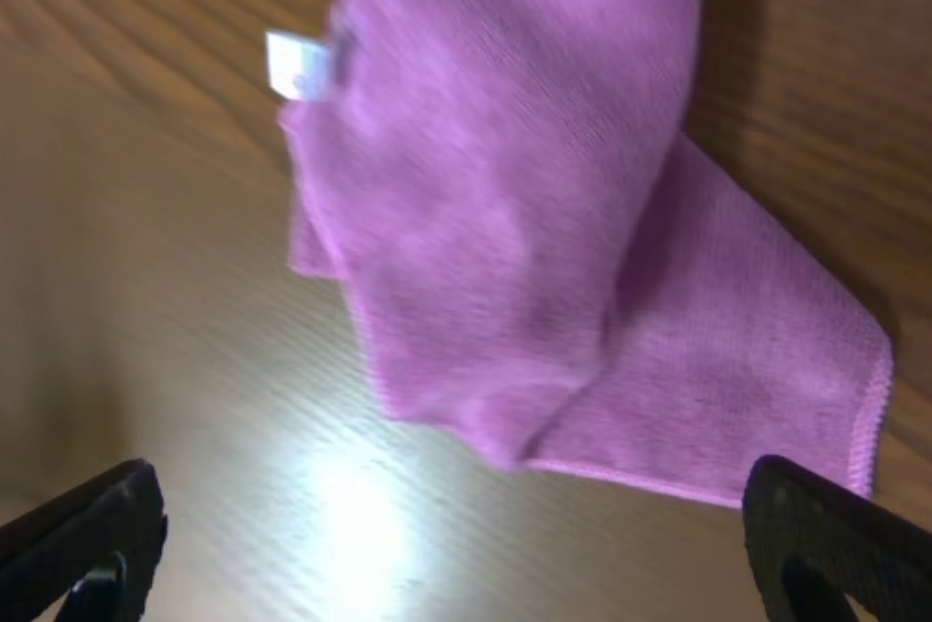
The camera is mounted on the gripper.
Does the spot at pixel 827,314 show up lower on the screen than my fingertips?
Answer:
No.
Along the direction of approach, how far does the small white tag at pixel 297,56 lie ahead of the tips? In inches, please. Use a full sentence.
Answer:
The axial distance from the jaws to the small white tag at pixel 297,56 is 7 in.
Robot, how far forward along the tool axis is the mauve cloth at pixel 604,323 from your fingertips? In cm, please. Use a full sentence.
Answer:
Ignoring sideways offset, the mauve cloth at pixel 604,323 is ahead of the fingertips along the approach axis by 10 cm.
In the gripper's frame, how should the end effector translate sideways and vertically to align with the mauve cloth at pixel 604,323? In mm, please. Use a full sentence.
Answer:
The in-plane displacement from the gripper axis to the mauve cloth at pixel 604,323 amounts to 52 mm to the right and 23 mm down.
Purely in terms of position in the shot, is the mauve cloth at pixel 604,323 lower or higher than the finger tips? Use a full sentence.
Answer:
The mauve cloth at pixel 604,323 is higher in the shot.
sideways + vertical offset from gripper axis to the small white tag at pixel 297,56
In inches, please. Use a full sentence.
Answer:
The sideways and vertical offset from the gripper's axis to the small white tag at pixel 297,56 is 2 in to the left and 2 in up.
